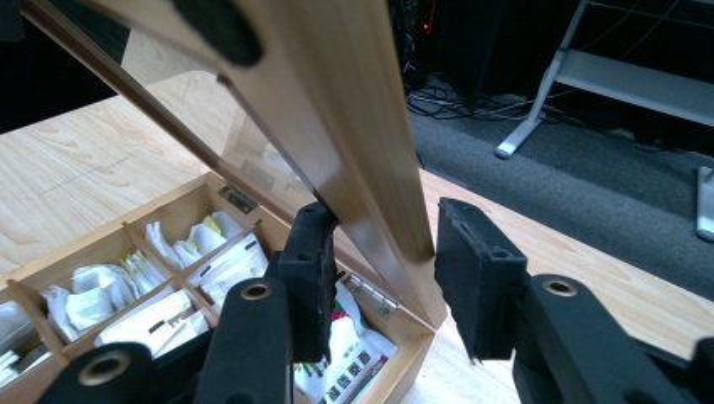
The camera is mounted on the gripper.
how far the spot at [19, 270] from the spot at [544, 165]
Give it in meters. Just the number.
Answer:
1.77
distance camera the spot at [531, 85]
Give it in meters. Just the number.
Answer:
1.95
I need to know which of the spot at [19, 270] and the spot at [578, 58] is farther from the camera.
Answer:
spot at [578, 58]
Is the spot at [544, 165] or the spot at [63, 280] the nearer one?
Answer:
spot at [63, 280]
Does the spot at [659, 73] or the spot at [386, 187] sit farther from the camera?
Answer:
spot at [659, 73]
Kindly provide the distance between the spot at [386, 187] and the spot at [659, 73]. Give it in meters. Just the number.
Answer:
1.98
